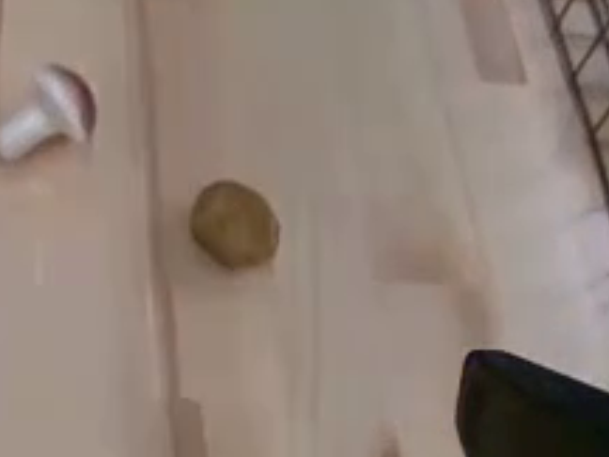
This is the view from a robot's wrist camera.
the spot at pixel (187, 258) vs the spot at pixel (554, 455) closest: The spot at pixel (554, 455)
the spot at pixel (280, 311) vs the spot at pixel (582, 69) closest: The spot at pixel (280, 311)
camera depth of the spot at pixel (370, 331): 0.323 m
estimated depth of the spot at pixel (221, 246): 0.307 m
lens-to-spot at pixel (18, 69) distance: 0.321 m
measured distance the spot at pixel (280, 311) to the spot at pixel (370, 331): 0.032 m
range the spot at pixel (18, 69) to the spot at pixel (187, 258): 0.094 m
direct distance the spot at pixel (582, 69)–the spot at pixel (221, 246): 0.202 m
